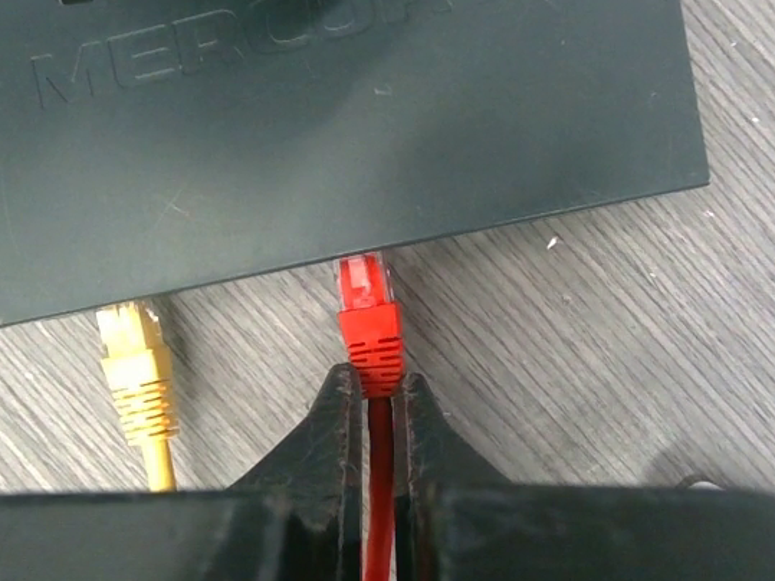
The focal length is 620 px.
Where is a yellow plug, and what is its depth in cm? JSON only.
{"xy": [137, 367], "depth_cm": 14.5}
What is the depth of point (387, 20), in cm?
12.1
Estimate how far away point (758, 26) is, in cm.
14.0
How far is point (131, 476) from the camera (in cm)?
16.4
